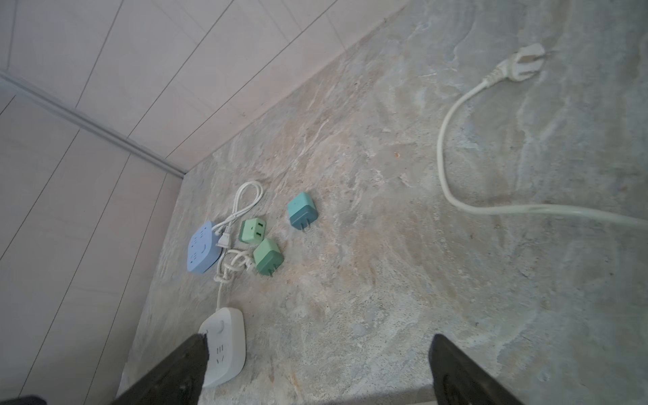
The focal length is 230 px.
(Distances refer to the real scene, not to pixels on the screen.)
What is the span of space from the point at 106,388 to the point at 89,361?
0.085 meters

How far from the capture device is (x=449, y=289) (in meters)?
0.229

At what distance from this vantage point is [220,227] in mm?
513

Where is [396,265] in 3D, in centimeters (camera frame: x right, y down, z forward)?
(10.0, 5.3, 27.0)

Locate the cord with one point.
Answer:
(440, 147)

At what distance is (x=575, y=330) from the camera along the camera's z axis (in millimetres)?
172

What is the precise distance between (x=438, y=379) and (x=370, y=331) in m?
0.190

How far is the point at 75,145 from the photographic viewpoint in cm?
68.8

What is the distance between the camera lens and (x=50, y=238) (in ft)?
1.997

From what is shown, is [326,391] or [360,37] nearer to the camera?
[326,391]

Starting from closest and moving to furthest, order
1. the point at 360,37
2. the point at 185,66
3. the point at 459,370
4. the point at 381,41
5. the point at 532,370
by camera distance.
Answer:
the point at 459,370 → the point at 532,370 → the point at 381,41 → the point at 360,37 → the point at 185,66

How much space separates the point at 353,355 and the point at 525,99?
327 millimetres

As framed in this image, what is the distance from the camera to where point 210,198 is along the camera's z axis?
25.67 inches

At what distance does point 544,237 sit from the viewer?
0.200 metres

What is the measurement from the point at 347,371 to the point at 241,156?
0.540m

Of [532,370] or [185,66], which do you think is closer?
[532,370]

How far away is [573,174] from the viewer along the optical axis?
20.3 cm

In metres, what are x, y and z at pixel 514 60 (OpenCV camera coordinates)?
(0.215, -0.157, 0.243)
